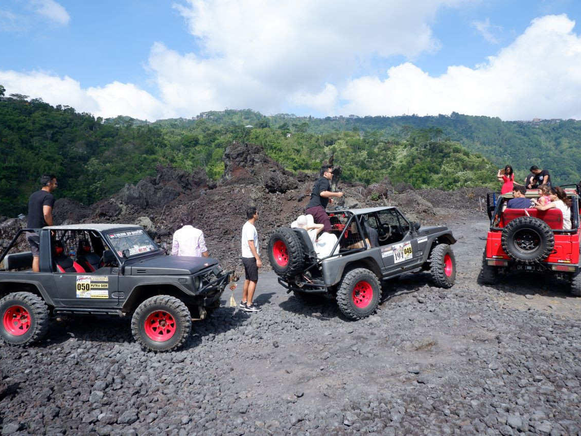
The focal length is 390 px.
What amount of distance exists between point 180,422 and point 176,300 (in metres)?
1.84

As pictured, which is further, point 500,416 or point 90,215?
point 90,215

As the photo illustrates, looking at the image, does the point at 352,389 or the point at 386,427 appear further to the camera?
the point at 352,389

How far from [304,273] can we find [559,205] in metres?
4.71

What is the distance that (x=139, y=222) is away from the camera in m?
17.1

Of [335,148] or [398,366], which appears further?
[335,148]

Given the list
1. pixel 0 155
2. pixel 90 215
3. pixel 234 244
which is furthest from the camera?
pixel 0 155

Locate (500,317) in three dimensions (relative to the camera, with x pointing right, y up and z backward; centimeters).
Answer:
(317, -151, -573)

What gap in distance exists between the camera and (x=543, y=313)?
5848 mm

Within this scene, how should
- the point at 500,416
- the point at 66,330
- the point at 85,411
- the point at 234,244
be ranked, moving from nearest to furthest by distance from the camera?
the point at 500,416 → the point at 85,411 → the point at 66,330 → the point at 234,244

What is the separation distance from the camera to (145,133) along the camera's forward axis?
62.9m

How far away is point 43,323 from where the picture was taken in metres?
5.69

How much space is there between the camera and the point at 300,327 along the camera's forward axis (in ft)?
20.4

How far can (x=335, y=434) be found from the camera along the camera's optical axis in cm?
342

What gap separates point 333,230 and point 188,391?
365 centimetres

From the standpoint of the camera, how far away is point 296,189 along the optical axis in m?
20.0

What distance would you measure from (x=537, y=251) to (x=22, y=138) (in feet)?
172

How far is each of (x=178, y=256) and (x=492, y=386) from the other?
189 inches

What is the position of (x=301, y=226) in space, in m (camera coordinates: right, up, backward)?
(0.19, -0.15, -6.53)

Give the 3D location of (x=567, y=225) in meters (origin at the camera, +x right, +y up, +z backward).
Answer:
(4.96, -0.13, -6.72)

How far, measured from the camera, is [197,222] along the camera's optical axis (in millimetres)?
17046

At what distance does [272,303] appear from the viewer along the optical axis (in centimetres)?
775

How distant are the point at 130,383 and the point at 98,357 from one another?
3.33 ft
